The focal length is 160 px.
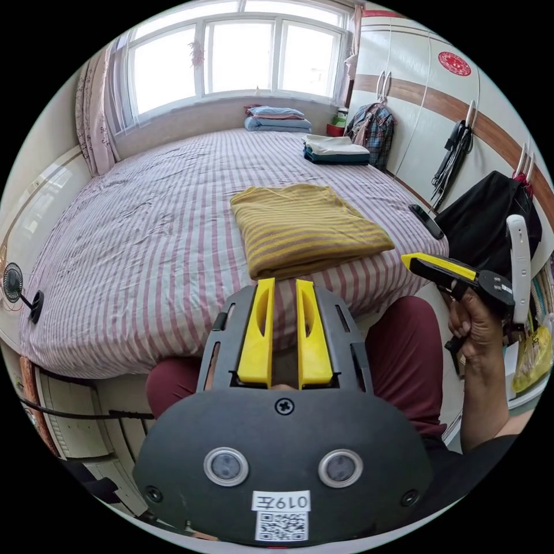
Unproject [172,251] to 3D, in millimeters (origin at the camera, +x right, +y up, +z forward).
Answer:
(-302, 79, 396)

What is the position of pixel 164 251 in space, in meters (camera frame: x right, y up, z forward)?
(-0.330, 0.079, 0.395)

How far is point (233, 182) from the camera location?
1.975ft

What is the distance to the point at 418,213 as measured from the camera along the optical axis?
1.848 feet

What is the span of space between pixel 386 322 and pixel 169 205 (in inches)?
33.72

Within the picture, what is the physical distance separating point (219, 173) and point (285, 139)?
2.631ft

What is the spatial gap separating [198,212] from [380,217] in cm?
64.3

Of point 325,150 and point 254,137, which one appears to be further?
point 254,137

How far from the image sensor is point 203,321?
309mm

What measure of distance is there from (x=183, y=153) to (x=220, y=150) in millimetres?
351

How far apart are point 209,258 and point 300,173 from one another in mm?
600

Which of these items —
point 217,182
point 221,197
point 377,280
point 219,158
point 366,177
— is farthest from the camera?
point 219,158

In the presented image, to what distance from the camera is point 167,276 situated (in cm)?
35.1

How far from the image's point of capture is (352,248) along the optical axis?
13.10 inches

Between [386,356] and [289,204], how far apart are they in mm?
489

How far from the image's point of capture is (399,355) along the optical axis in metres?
0.292

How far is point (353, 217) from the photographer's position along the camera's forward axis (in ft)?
1.317

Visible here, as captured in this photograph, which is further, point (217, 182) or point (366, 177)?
point (366, 177)

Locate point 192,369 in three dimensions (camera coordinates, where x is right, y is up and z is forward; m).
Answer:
(-0.204, -0.211, 0.314)

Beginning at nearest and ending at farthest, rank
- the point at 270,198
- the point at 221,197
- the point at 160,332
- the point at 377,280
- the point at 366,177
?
the point at 160,332 → the point at 377,280 → the point at 270,198 → the point at 221,197 → the point at 366,177

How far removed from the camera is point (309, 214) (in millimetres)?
407

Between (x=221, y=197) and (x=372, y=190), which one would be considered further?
(x=372, y=190)

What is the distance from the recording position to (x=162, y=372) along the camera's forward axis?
0.265 m
